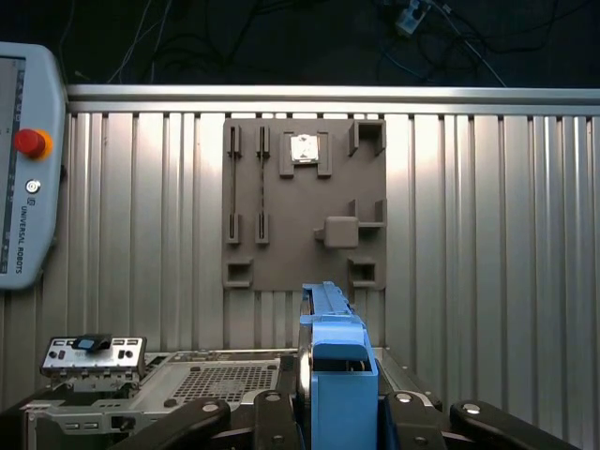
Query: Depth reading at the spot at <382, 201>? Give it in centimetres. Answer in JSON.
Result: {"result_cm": 44.6}
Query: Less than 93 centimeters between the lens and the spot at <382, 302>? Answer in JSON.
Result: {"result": true}
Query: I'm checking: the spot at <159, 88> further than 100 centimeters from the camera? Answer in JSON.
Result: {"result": false}
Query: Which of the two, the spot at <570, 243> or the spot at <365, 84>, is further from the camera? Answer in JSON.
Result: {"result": "spot at <365, 84>"}
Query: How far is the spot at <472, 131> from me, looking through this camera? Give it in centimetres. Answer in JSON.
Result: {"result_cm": 48.9}
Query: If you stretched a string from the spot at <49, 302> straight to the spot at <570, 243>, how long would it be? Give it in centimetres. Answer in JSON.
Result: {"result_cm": 67.9}
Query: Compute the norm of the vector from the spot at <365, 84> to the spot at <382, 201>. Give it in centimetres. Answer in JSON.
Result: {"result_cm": 102.3}
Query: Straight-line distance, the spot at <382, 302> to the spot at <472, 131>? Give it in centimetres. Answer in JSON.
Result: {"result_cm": 25.5}
